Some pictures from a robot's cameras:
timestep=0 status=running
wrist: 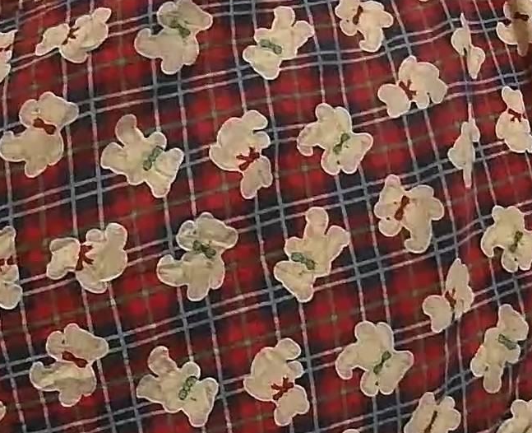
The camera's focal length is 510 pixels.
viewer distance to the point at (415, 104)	50 centimetres.
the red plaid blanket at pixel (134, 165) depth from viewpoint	44 centimetres.
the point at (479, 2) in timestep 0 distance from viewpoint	55 centimetres.
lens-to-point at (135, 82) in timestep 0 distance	44 centimetres.
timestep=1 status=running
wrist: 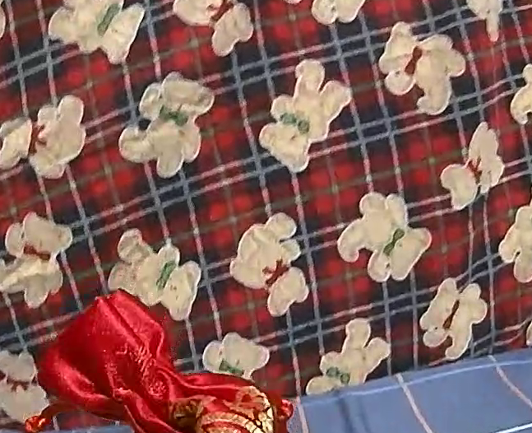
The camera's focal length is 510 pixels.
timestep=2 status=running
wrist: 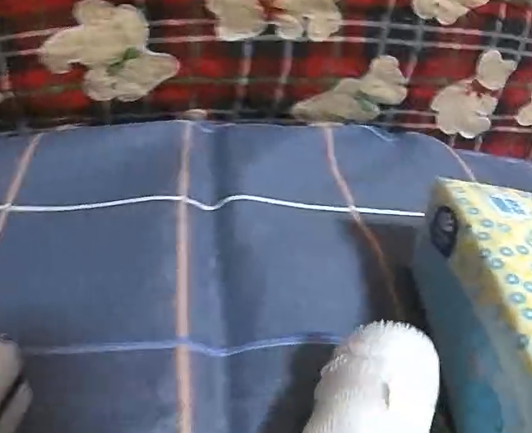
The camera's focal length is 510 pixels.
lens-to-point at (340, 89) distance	32 centimetres.
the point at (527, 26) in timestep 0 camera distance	53 centimetres.
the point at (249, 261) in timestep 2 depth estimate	21 centimetres.
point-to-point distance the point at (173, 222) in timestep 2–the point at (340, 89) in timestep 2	15 centimetres.
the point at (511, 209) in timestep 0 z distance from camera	51 centimetres.
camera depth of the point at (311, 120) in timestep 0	49 centimetres.
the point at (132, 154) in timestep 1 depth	37 centimetres.
